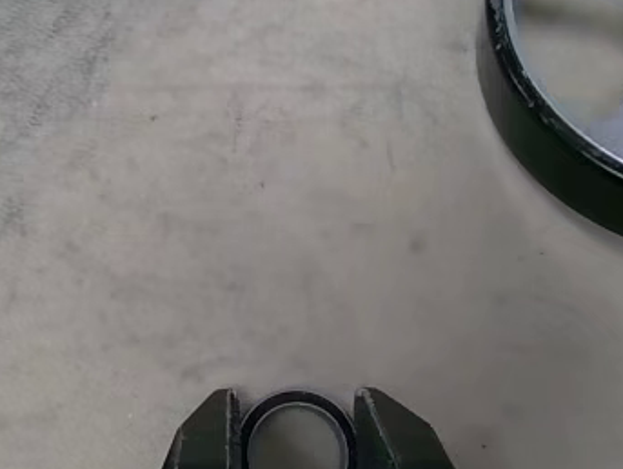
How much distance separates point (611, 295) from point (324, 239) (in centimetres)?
4.4

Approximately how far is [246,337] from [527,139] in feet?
0.177

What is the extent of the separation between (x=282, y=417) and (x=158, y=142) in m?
0.053

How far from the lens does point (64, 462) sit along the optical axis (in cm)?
10.2

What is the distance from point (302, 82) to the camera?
131mm

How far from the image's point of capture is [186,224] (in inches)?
4.69

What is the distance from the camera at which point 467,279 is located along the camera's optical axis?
116 millimetres

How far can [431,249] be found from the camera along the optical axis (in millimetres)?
118

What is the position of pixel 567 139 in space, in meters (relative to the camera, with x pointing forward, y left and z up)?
(0.112, -0.037, 0.014)

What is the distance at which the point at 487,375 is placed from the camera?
0.356ft

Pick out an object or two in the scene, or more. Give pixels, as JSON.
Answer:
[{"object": "small dark ring", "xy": [296, 453]}]

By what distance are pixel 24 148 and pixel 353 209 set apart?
59 mm

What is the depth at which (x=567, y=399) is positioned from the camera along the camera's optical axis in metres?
0.107

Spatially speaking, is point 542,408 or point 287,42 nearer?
point 542,408

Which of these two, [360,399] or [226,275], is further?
[226,275]

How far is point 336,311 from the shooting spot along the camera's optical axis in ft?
0.371

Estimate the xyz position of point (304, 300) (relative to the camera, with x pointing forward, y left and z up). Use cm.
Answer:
(11.4, 0.1, -1.1)

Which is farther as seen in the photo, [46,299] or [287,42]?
[287,42]
